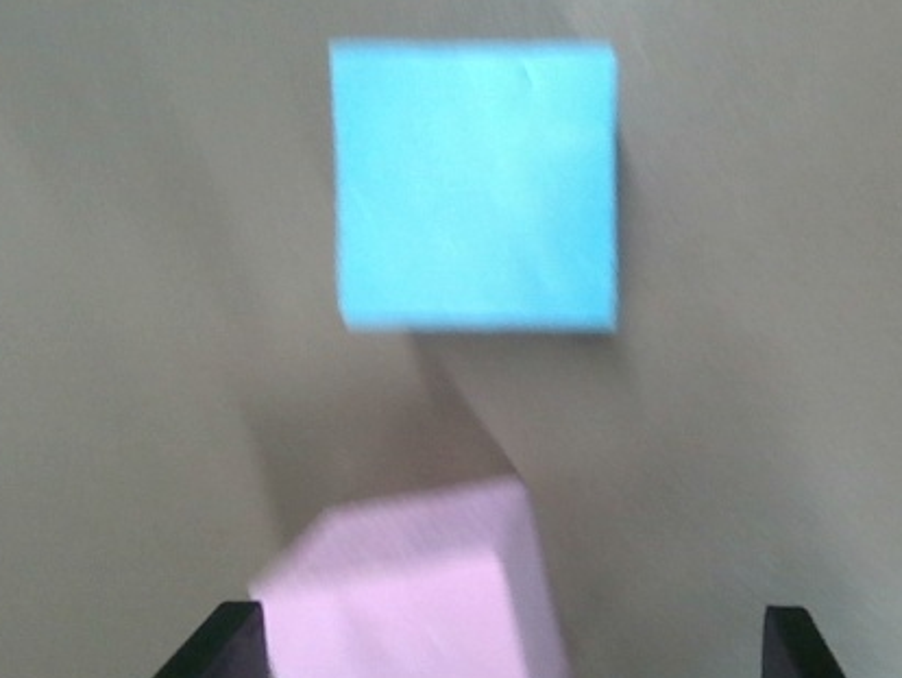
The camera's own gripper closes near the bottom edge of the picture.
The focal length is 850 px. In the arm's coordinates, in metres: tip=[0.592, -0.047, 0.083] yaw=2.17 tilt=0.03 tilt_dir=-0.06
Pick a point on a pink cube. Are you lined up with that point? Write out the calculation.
Pink cube: at (417, 650)
Going straight down, the gripper lands at: (529, 559)
Gap right in the image: about -0.025 m
Gap up in the image: about -0.014 m
Image right, in the arm's axes = (cos(yaw), sin(yaw)) = (cos(2.17), sin(2.17)) = (-0.564, 0.826)
Image up, in the arm's axes = (-sin(yaw), cos(yaw)) = (-0.826, -0.564)
Move = gap right * image right + gap up * image up = -0.025 * (-0.564, 0.826) + (-0.014) * (-0.826, -0.564) = (0.026, -0.013) m
New position = tip + move = (0.592, -0.047) + (0.026, -0.013) = (0.618, -0.060) m
Distance to move = sqrt(0.026^2 + (-0.013)^2) = 0.029 m
Lined up (within 0.02 m)? 0.029 >= 0.02, so no
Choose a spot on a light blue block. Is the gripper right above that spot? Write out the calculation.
Light blue block: at (476, 144)
Going straight down, the gripper lands at: (529, 559)
Gap right in the image: about -0.007 m
Gap up in the image: about 0.101 m
Image right, in the arm's axes = (cos(yaw), sin(yaw)) = (cos(2.17), sin(2.17)) = (-0.564, 0.826)
Image up, in the arm's axes = (-sin(yaw), cos(yaw)) = (-0.826, -0.564)
Move = gap right * image right + gap up * image up = -0.007 * (-0.564, 0.826) + 0.101 * (-0.826, -0.564) = (-0.079, -0.063) m
New position = tip + move = (0.592, -0.047) + (-0.079, -0.063) = (0.513, -0.110) m
Distance to move = sqrt((-0.079)^2 + (-0.063)^2) = 0.101 m
Lined up (within 0.02 m)? 0.101 >= 0.02, so no
